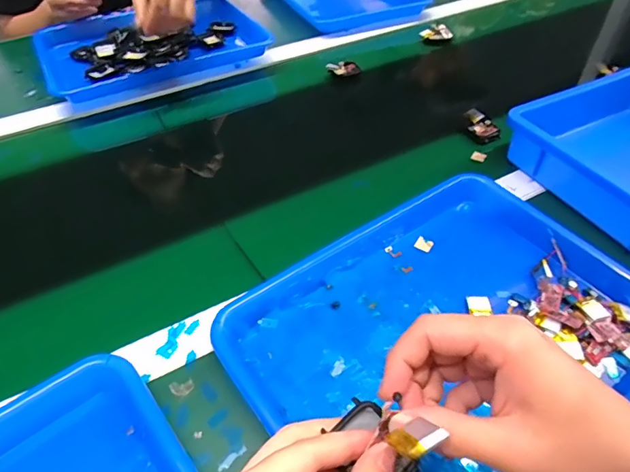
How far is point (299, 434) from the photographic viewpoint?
0.24 m

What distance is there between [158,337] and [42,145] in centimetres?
39.8

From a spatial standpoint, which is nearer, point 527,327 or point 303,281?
point 527,327

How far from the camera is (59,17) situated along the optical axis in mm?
735

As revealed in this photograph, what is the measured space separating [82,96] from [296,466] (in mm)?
596

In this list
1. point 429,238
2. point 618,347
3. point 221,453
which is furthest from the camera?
point 429,238

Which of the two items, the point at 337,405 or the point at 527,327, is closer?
the point at 527,327

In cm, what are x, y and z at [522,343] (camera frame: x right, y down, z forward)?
(9.8, 5.0, 21.4)

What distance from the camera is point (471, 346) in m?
0.22

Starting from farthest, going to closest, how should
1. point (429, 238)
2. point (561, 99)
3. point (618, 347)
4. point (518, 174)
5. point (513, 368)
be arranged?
point (561, 99) → point (518, 174) → point (429, 238) → point (618, 347) → point (513, 368)

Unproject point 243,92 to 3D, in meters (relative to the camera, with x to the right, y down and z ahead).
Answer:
(-0.120, -0.240, 0.759)

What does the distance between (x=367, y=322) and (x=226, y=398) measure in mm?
132

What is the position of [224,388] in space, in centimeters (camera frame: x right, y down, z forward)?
(-7.1, 12.1, 35.9)

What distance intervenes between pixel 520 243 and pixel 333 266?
19.1 centimetres

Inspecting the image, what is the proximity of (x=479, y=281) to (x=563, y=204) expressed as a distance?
153mm

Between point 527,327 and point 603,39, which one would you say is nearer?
point 527,327

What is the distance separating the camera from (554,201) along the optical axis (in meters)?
0.51

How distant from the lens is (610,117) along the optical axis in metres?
0.63

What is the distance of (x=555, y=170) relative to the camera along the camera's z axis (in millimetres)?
486

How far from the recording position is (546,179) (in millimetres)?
507

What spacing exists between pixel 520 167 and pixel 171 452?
0.47 meters

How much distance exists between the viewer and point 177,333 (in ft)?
1.29

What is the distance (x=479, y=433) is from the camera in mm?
213
